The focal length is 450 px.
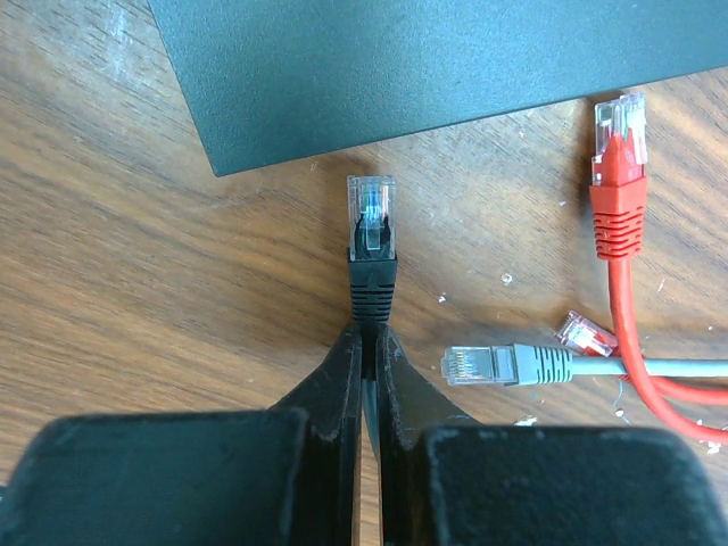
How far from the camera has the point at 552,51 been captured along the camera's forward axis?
8.1 centimetres

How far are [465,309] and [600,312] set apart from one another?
0.166 ft

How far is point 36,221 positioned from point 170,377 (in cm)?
6.3

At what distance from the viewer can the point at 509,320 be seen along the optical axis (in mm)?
156

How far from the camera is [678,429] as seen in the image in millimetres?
172

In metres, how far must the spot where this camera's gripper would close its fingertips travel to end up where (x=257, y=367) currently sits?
0.04

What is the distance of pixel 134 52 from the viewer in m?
0.10

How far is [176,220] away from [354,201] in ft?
0.16

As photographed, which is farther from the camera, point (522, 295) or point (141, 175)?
point (522, 295)

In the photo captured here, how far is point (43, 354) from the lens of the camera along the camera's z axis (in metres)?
0.14

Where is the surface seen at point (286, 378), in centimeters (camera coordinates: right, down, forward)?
(-3.1, 3.5, 15.8)

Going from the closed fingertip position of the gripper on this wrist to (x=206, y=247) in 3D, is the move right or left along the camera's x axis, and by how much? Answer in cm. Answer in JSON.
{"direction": "left", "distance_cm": 4.6}

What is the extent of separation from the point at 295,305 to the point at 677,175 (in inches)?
4.84

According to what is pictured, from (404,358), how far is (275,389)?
67mm

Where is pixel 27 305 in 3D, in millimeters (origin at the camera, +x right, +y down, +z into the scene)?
(-102, 7, 130)

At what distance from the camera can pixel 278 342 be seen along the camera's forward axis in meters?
0.15

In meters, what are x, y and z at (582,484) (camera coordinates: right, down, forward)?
(0.015, 0.014, 0.031)

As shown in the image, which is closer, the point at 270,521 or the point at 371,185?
the point at 270,521

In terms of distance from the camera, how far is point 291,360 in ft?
0.51

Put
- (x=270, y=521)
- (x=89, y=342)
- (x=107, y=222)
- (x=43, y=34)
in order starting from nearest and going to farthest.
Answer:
(x=270, y=521), (x=43, y=34), (x=107, y=222), (x=89, y=342)

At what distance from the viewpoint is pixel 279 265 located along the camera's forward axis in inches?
5.26

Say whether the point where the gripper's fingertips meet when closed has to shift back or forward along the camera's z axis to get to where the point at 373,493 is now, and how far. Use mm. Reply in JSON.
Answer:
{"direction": "forward", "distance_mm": 54}

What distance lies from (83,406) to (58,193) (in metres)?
0.08

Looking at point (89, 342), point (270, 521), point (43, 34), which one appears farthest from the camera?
point (89, 342)

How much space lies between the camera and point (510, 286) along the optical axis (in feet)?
0.48

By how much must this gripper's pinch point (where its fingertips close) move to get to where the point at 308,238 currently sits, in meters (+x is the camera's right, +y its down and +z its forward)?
(-0.017, -0.030, -0.020)
